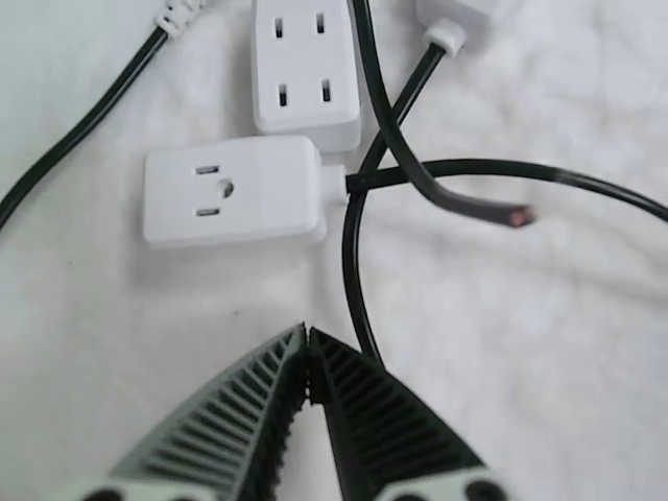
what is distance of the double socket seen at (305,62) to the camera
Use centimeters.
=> 15.2
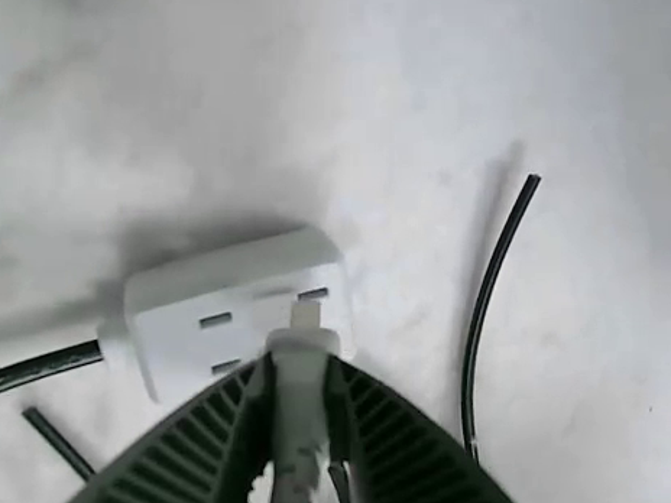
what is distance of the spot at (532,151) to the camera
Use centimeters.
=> 17.4
